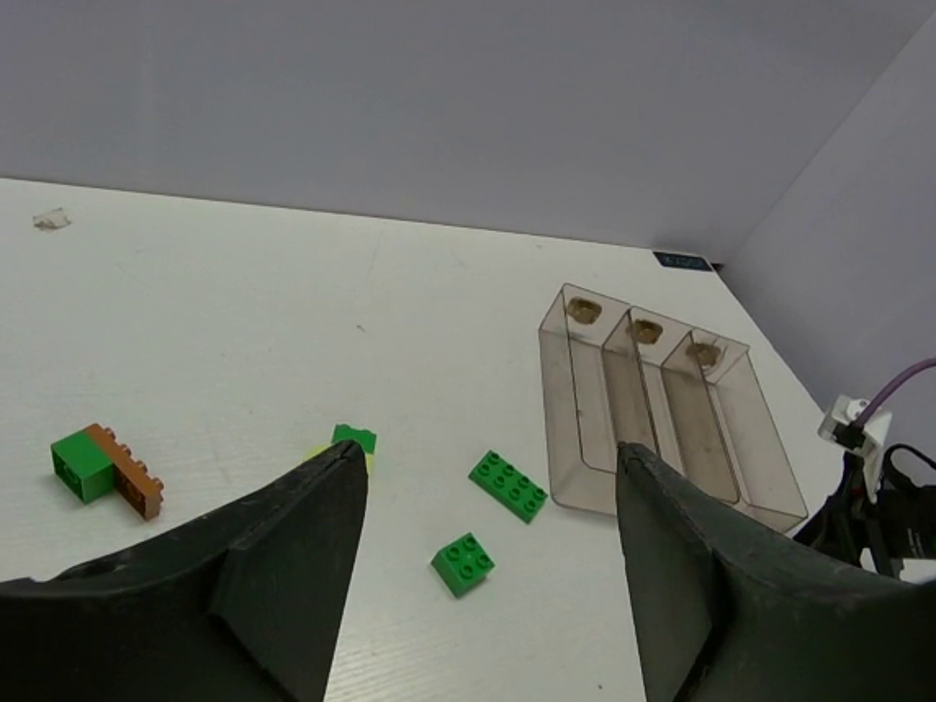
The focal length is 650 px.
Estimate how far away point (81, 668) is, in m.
0.056
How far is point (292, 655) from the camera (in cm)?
10.2
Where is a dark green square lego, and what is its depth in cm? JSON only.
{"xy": [85, 467], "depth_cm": 38.5}
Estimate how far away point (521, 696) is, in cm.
43.4
